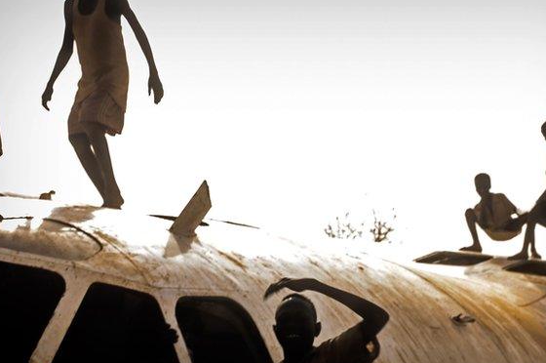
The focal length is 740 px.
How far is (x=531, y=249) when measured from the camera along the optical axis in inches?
430

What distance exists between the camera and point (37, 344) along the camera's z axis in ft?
11.7

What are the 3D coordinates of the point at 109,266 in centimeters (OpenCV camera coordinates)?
(-92, 48, 416)

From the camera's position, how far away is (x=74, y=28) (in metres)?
6.88

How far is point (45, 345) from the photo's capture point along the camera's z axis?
3.56 metres

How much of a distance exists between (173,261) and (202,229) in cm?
104

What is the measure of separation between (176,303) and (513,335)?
3442 mm

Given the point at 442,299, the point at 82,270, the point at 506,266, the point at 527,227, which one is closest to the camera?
the point at 82,270

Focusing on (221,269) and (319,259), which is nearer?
(221,269)

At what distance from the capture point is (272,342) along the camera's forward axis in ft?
14.4

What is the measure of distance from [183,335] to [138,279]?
41 cm

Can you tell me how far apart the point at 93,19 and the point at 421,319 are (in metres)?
3.88

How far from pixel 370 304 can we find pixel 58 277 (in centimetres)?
171

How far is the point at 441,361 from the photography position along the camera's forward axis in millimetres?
5223

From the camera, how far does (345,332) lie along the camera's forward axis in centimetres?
415

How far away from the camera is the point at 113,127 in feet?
21.6

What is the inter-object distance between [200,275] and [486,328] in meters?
2.76

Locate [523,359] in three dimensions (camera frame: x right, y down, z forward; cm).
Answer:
(208, 148, 601)

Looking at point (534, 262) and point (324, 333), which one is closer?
point (324, 333)

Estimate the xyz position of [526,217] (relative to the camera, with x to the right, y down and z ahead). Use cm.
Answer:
(393, 55, 1129)

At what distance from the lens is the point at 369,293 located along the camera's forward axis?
5567 mm

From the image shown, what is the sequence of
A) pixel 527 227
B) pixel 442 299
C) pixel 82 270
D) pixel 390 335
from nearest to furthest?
pixel 82 270 → pixel 390 335 → pixel 442 299 → pixel 527 227

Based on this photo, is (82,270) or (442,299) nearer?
(82,270)
